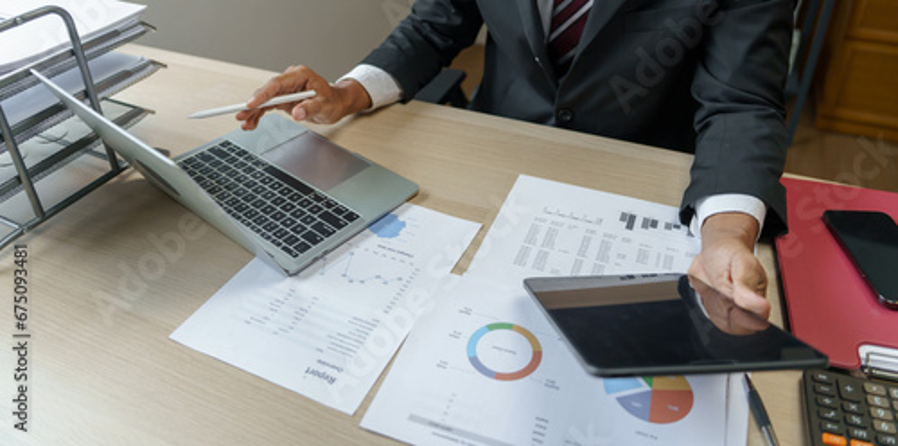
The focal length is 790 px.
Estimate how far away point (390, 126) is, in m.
1.064
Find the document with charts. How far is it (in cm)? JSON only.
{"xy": [333, 308], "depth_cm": 78.1}
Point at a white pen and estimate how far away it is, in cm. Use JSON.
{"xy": [243, 107], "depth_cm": 92.6}
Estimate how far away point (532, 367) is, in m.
0.715
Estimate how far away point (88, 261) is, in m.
0.842
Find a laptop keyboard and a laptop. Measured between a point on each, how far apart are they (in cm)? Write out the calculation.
Laptop keyboard: at (268, 198), depth ≈ 89.2 cm
Laptop: at (266, 186), depth ≈ 91.1 cm
Offset in the image plane ≈ 1.6 cm
Depth offset = 91.1 - 89.2 = 1.9 cm
Total distance = √(offset in the image plane² + depth offset²) = √(1.6² + 1.9²) = 2.5 cm
